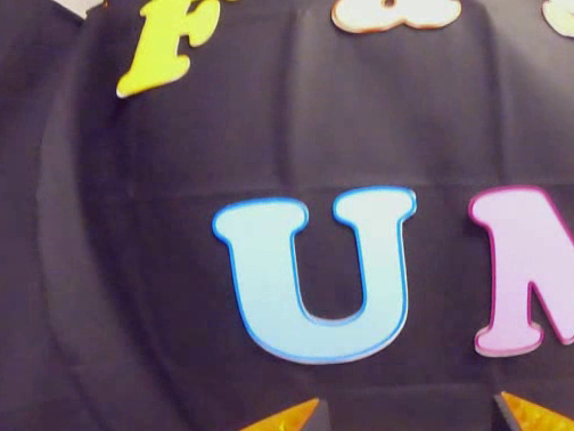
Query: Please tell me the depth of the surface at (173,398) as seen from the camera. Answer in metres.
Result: 0.744 metres from the camera.
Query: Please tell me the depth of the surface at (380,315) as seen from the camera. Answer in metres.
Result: 0.559 metres from the camera.
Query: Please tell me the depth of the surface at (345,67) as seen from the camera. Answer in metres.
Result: 0.589 metres from the camera.
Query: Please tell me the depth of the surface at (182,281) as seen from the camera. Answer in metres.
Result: 0.715 metres from the camera.
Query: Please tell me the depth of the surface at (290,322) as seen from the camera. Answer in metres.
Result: 0.622 metres from the camera.
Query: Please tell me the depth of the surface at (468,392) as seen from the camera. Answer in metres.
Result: 0.501 metres from the camera.
